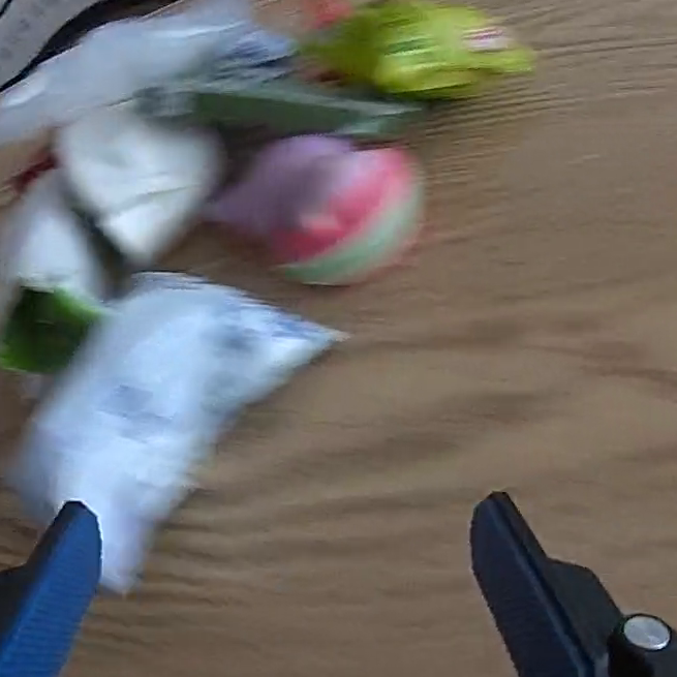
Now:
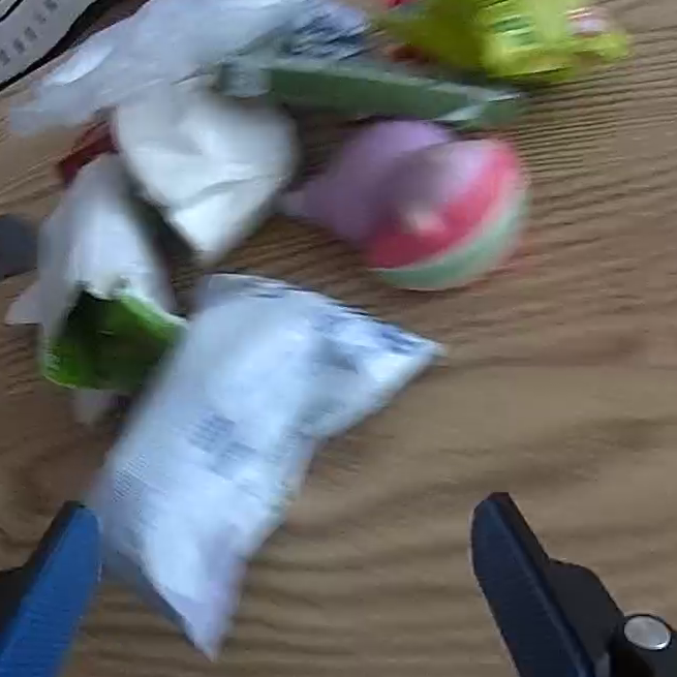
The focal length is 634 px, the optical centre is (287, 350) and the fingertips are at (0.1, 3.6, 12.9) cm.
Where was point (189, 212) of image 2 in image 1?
[120, 218]
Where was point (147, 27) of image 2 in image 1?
[86, 56]
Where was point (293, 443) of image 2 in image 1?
[199, 416]
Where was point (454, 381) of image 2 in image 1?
[347, 363]
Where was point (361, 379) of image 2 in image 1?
[258, 359]
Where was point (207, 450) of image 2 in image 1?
[122, 421]
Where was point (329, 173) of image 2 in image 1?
[245, 182]
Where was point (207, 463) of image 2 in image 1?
[122, 434]
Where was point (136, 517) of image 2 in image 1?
[60, 476]
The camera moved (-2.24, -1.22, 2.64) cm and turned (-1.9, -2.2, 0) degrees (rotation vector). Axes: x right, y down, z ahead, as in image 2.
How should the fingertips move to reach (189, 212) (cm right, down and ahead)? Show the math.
Match in image 1: (120, 218)
Lens distortion: too large to triangulate
Depth by eye ~ 21.5 cm
Right of the camera = (x - centre x) * depth / focal length = (189 - 287) * 21.5 / 634 = -3.3 cm
Down from the camera = (y - centre y) * depth / focal length = (212 - 350) * 21.5 / 634 = -4.7 cm
Offset = (right, down, depth) - fingertips = (-3.3, -4.7, 21.5) - (0.1, 3.6, 12.9) = (-3.4, -8.3, 8.6) cm
Between the fingers? no
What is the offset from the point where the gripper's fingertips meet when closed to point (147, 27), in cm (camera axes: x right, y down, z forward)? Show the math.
Match in image 1: (86, 56)
Lens distortion: too large to triangulate
Depth by eye ~ 21.0 cm
Right of the camera ~ -5.2 cm
Down from the camera ~ -12.0 cm
Offset = (right, down, depth) - fingertips = (-5.2, -12.0, 21.0) - (0.1, 3.6, 12.9) = (-5.3, -15.6, 8.1) cm
Between the fingers? no
